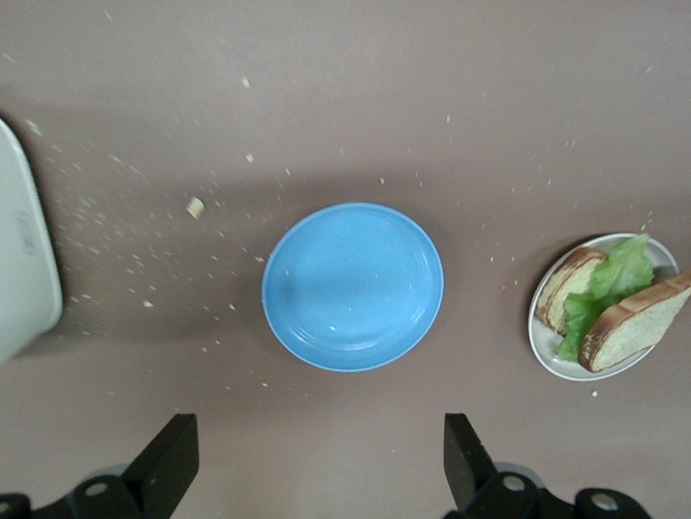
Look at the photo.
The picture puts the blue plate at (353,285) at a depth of 47 centimeters.
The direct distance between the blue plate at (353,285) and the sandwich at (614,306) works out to 28 centimeters.
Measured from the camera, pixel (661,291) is 44 centimeters away.
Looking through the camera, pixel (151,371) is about 48 centimeters away.
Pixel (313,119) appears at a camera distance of 41 centimeters.
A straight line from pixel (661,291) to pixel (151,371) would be 57 centimeters long.
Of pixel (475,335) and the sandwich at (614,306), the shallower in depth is the sandwich at (614,306).
